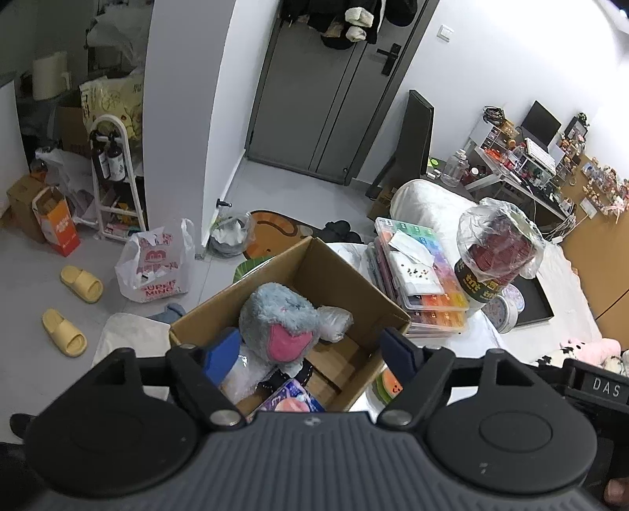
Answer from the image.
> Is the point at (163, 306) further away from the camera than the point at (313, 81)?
No
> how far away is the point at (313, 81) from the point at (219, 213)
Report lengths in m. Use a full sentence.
Between the point at (219, 213) and the point at (313, 81), the distance is 0.942 m.
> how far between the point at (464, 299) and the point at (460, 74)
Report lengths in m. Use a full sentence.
Measured in 3D, the distance from the point at (464, 299) to the point at (460, 74) is 1.632 m.
